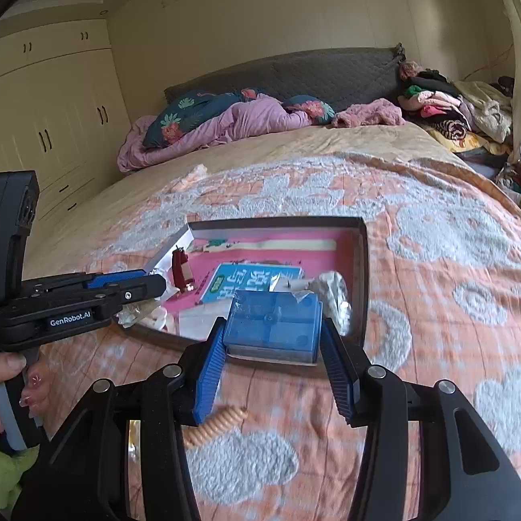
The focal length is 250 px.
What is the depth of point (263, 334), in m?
0.10
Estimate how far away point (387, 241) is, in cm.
33.5
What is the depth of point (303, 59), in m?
1.44
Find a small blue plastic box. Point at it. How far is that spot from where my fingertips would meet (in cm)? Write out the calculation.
Where the fingertips would meet: pixel (275, 331), depth ~ 12.9 cm
Small blue plastic box: pixel (270, 326), depth ~ 10.2 cm
Ahead = object depth - fingertip depth = 10.2 - 12.9 = -2.7 cm
Right of the fingertips ~ -0.2 cm
Down from the fingertips ~ -1.0 cm
Straight-line distance = sqrt(ahead**2 + right**2 + down**2) = sqrt((-2.7)**2 + (-0.2)**2 + (-1.0)**2) = 2.9 cm
